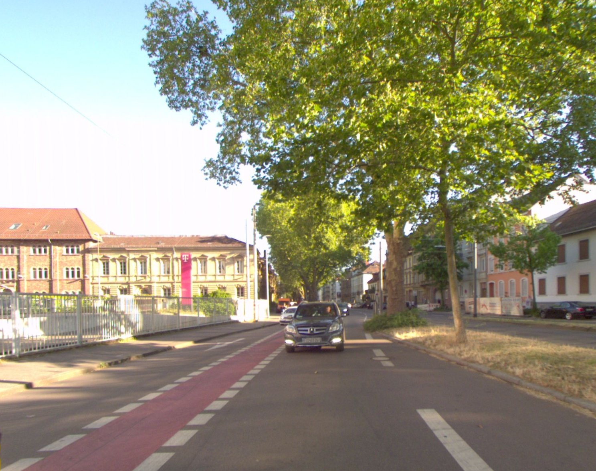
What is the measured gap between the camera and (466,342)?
985 centimetres

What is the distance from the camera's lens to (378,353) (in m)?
10.7

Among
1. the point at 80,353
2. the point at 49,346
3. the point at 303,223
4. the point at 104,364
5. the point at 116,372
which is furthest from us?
the point at 303,223

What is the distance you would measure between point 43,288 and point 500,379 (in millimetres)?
64305

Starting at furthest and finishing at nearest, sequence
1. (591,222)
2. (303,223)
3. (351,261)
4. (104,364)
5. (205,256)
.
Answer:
(351,261) → (205,256) → (591,222) → (303,223) → (104,364)

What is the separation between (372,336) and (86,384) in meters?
11.6

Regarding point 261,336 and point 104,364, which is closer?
point 104,364

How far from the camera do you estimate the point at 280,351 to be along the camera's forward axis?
1228cm

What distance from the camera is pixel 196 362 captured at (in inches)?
421

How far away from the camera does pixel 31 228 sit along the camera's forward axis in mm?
58272

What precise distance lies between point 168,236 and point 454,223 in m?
57.7

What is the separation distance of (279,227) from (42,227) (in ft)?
117

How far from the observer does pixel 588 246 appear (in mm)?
32493

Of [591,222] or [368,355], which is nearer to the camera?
[368,355]

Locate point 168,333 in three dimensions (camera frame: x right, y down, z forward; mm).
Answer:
(-6802, 5193, 19069)

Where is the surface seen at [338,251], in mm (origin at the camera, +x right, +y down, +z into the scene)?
(6921, 2853, 62113)

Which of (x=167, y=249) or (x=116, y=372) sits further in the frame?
(x=167, y=249)

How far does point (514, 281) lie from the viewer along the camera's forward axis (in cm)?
4327

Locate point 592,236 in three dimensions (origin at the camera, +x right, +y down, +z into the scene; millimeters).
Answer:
(26842, 120, 32291)

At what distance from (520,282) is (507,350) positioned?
39.0 metres

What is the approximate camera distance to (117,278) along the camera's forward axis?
184 ft

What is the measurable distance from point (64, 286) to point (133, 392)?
57.8 meters

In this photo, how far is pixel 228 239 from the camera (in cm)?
6033
